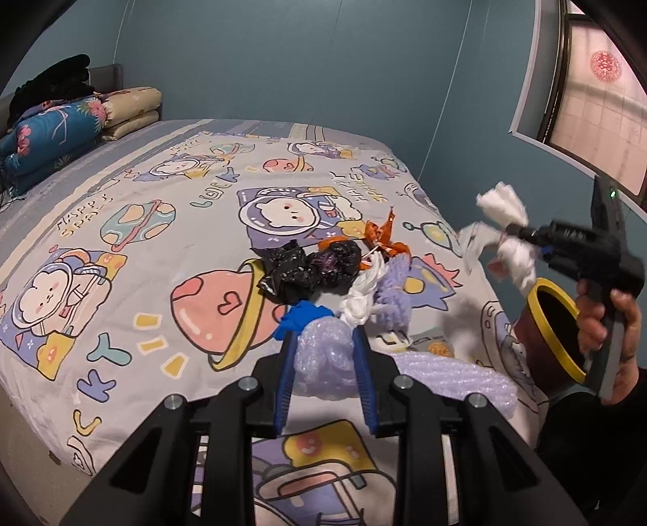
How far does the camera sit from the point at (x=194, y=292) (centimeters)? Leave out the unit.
30.2
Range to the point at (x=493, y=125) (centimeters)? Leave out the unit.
83.4
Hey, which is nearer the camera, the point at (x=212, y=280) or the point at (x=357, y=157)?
point at (x=212, y=280)
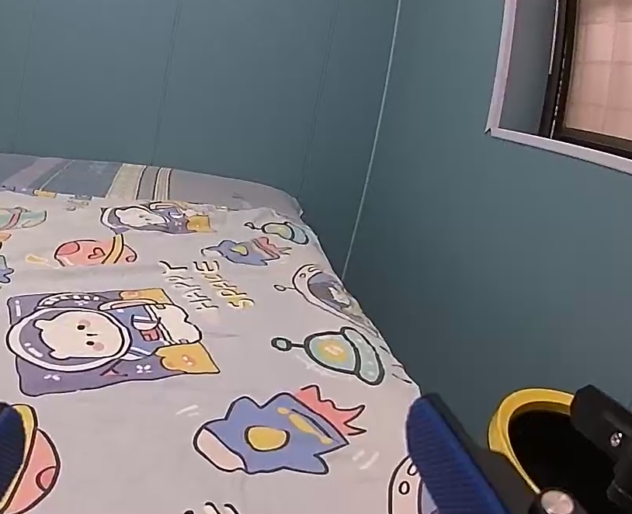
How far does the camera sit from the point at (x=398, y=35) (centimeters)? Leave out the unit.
177.0
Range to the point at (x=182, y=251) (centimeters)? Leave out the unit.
93.2
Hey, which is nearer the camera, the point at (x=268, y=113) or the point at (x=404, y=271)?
point at (x=404, y=271)
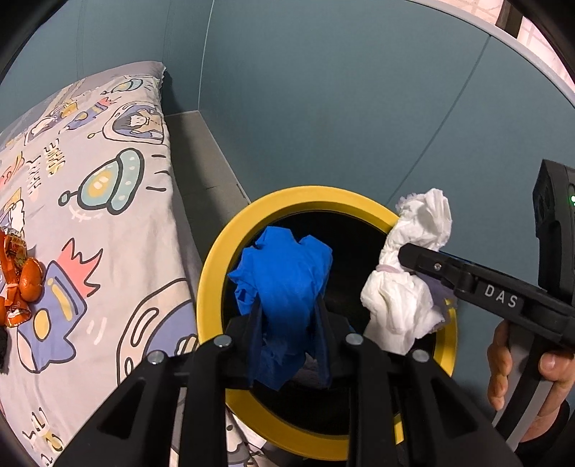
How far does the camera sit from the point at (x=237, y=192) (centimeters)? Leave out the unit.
95.2
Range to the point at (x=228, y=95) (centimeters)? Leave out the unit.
82.1
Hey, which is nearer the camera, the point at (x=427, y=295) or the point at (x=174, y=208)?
point at (x=427, y=295)
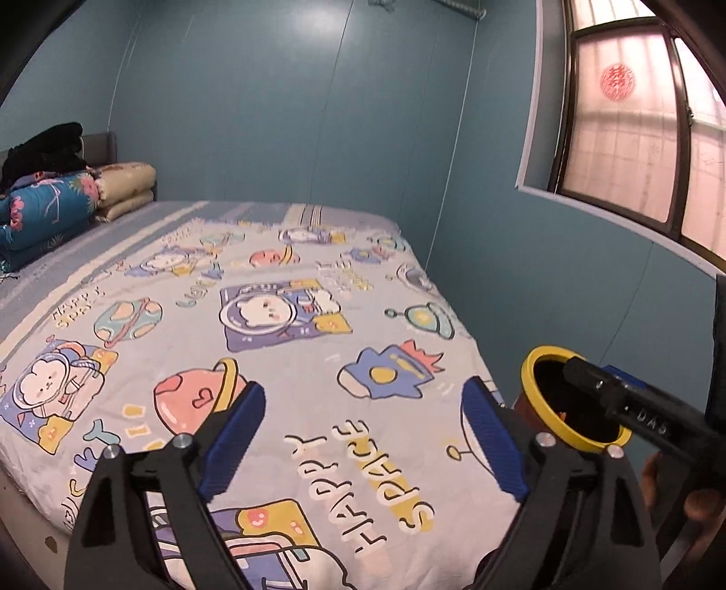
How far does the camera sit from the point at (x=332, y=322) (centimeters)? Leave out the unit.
57.2
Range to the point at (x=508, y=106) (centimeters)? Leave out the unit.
93.2
